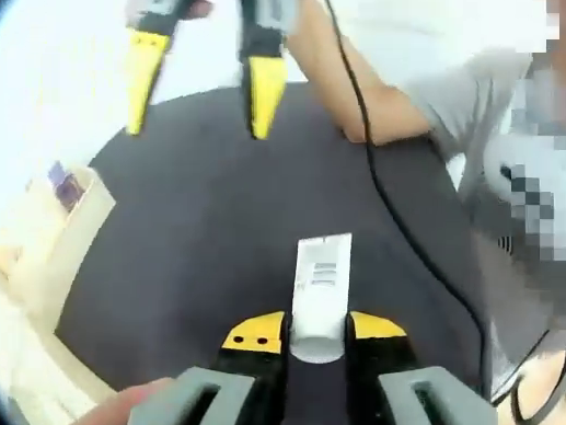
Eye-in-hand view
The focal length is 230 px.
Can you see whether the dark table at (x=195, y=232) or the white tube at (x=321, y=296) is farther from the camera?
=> the dark table
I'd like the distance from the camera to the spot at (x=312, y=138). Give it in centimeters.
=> 30.8 cm
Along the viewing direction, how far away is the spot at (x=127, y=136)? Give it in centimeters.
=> 44.3 cm
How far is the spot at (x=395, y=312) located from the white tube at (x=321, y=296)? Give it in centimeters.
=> 7.9 cm
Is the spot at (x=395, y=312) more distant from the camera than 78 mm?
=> yes
